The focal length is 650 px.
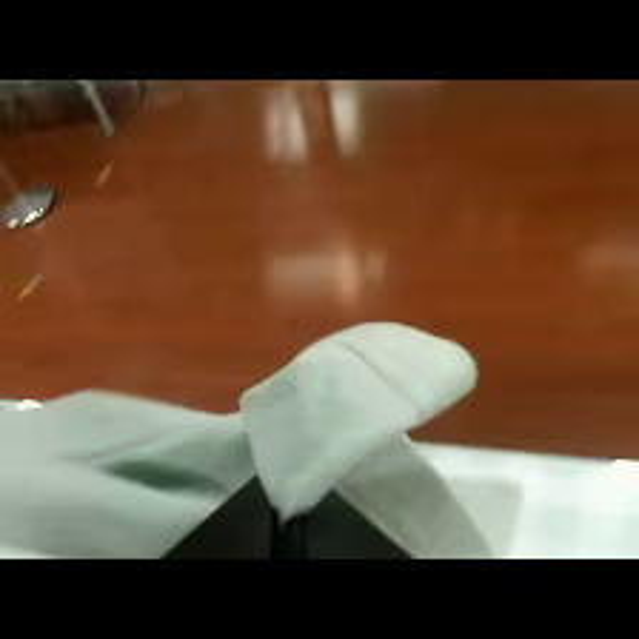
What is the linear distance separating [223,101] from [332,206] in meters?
0.281

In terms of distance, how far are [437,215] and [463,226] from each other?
0.031m

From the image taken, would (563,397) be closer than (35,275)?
Yes

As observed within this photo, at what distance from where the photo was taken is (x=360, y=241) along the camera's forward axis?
63.3 centimetres

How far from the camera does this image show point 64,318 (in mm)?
675

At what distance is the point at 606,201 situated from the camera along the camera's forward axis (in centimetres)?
57.8

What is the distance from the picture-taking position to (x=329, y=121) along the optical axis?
2.511 feet

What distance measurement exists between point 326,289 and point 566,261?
0.204 meters

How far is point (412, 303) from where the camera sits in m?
0.564

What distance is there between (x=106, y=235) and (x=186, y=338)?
21.3 cm

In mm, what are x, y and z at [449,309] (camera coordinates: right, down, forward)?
(144, -38, 547)

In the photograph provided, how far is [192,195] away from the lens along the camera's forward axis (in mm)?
751

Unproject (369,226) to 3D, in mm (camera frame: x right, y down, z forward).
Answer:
(90, -126, 642)

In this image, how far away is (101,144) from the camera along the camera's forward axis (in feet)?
2.866

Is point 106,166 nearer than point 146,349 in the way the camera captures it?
No

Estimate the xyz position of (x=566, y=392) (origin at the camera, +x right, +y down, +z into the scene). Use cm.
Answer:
(20.6, 2.7, 46.7)

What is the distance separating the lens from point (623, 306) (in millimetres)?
501

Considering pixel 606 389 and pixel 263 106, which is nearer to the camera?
pixel 606 389

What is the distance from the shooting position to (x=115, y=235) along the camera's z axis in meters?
0.743

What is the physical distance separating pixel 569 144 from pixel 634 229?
0.137 metres

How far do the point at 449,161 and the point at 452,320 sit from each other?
0.717ft
